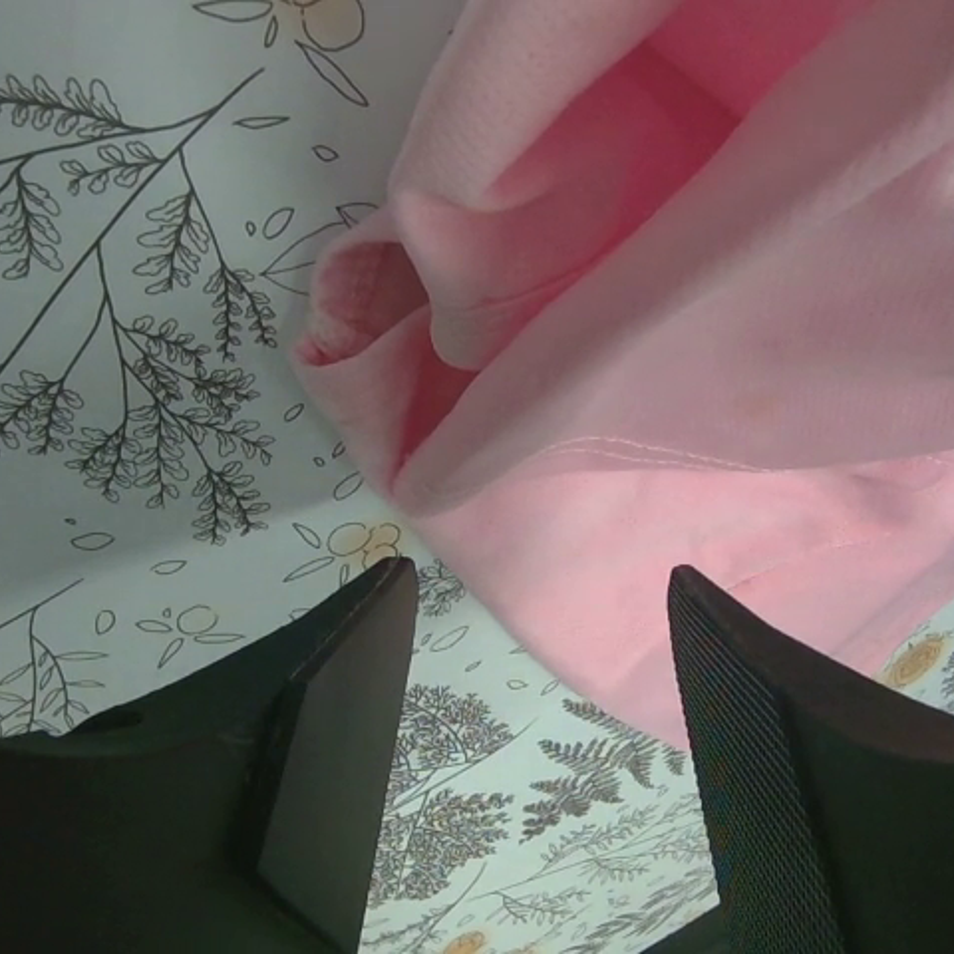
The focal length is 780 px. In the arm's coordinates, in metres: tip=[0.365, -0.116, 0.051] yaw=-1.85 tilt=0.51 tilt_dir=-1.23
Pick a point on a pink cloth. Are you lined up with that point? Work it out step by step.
Pink cloth: pixel (786, 297)
Going straight down, the gripper lands at: (478, 494)
Error right in the picture ≈ 0.034 m
Error up in the picture ≈ 0.056 m
Picture right, in the arm's axes = (cos(yaw), sin(yaw)) = (cos(-1.85), sin(-1.85)) = (-0.276, -0.961)
Picture up, in the arm's axes = (-sin(yaw), cos(yaw)) = (0.961, -0.276)
Move = error right × picture right + error up × picture up = 0.034 × (-0.276, -0.961) + 0.056 × (0.961, -0.276) = (0.044, -0.048) m
Target = tip + move = (0.365, -0.116) + (0.044, -0.048) = (0.409, -0.164) m
Distance to move = √(0.044² + (-0.048)²) = 0.065 m
Lined up (within 0.02 m)? 0.065 ≥ 0.02, so no
